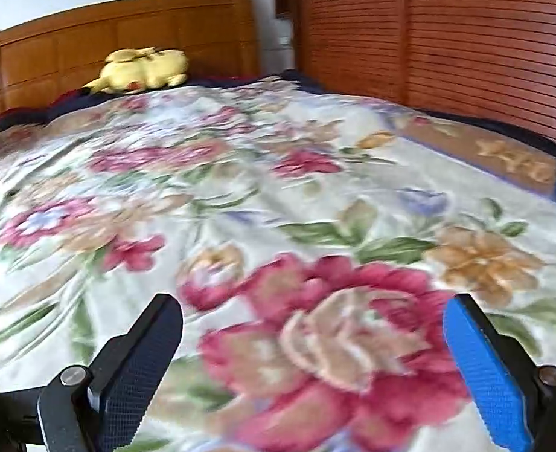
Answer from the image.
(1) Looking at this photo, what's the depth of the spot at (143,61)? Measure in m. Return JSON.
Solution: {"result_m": 1.429}
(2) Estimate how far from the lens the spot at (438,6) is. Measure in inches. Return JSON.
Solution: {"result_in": 33.5}
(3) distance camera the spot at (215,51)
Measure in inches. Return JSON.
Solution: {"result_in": 67.4}
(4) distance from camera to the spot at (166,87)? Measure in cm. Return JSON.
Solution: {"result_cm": 147.6}
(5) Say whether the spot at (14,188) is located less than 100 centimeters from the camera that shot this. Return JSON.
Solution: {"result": true}
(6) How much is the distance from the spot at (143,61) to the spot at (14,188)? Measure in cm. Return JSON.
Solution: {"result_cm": 93.6}
